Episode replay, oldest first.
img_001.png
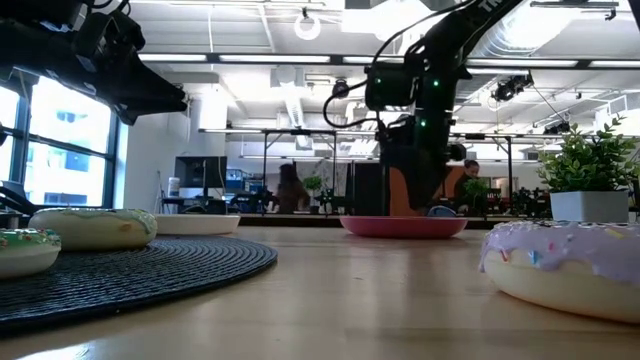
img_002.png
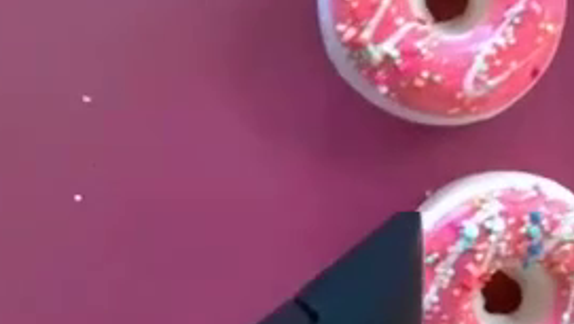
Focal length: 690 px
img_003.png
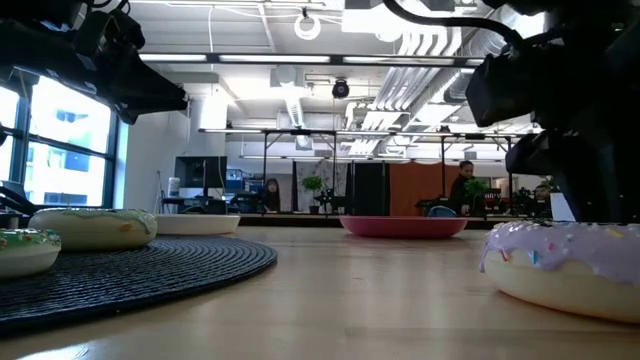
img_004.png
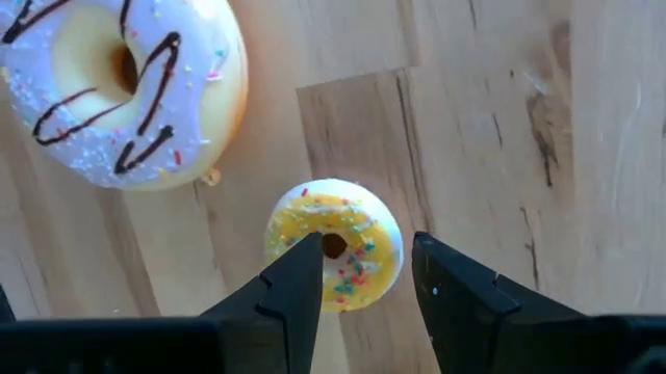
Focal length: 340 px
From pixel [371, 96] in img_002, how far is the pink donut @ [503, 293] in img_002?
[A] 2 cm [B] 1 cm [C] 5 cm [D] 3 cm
[C]
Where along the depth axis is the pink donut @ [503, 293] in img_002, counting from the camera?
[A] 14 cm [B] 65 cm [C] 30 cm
[A]
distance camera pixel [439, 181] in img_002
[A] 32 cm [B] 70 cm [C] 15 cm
[C]
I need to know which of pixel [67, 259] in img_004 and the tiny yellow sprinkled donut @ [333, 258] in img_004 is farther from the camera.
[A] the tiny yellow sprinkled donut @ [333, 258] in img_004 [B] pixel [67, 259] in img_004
[B]
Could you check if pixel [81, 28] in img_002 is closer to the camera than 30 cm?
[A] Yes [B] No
[A]
